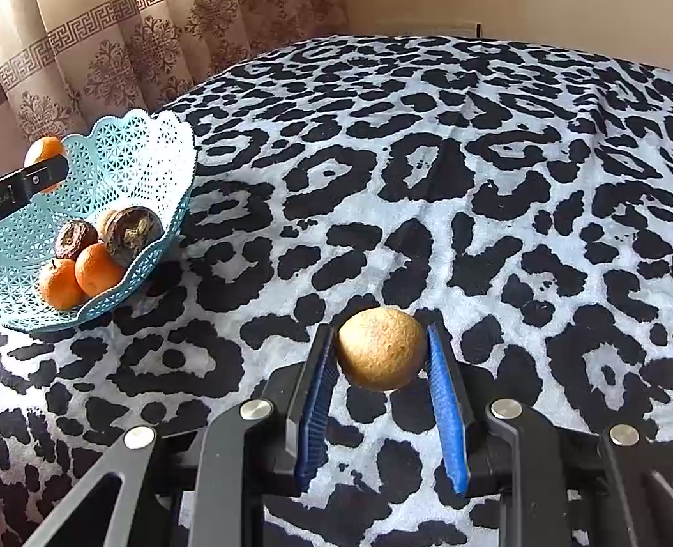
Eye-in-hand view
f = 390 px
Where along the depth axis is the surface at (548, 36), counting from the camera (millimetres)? 1150
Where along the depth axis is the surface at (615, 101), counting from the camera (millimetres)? 282
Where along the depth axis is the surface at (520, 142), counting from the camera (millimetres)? 258
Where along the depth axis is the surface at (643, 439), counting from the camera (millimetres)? 57
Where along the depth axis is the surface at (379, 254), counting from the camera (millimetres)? 227
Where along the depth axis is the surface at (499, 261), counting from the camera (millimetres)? 206
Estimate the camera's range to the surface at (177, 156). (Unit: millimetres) 288
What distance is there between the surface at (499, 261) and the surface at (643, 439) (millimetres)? 157
